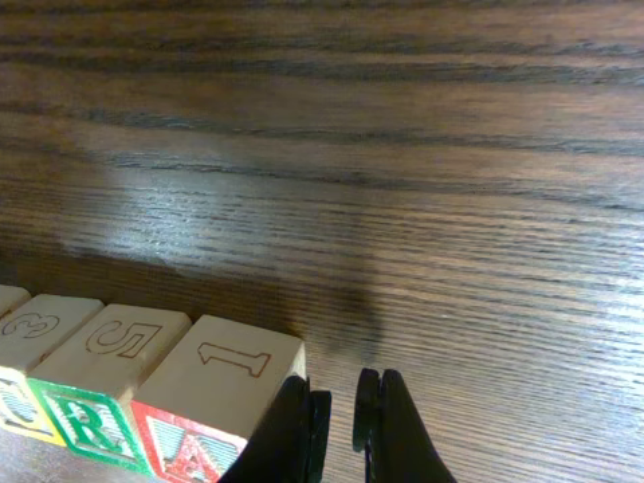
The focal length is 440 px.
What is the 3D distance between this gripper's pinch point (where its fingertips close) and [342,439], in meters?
0.039

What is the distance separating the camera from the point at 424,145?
7.6 centimetres

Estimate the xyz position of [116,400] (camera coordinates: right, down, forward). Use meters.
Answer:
(-0.046, 0.036, 0.096)

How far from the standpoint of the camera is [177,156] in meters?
0.095

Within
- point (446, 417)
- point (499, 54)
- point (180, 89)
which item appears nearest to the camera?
point (499, 54)

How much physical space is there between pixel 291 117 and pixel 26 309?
108 mm

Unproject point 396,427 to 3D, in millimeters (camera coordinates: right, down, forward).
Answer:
(11, 29, 67)

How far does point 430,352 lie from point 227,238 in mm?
53

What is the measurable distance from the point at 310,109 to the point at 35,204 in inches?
3.47

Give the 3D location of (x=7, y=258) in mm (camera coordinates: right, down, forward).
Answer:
(-101, 5, 136)

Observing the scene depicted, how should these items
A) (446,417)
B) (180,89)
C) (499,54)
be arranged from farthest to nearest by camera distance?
(446,417) → (180,89) → (499,54)

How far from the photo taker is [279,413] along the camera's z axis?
0.236ft

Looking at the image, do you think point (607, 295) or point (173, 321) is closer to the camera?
point (607, 295)

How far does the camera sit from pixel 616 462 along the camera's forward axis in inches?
3.82

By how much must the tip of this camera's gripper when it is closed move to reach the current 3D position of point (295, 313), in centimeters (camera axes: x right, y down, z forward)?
(-0.4, -1.7, 1.1)

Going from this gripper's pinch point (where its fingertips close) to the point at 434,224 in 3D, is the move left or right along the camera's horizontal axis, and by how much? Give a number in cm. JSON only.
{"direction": "right", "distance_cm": 2.3}

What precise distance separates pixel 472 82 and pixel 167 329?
9.3 centimetres

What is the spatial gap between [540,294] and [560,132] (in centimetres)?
3.1

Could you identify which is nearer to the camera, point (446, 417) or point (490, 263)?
point (490, 263)

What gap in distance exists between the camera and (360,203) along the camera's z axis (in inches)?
3.38

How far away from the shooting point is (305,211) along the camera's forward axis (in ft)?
0.298

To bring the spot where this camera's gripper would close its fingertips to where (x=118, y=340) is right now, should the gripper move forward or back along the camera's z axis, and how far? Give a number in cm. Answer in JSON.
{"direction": "forward", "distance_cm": 1.8}

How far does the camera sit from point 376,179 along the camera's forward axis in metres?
0.082

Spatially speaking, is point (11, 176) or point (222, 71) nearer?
point (222, 71)

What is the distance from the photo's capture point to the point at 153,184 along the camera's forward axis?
0.331ft

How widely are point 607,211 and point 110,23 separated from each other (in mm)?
97

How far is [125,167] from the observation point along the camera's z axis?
101 mm
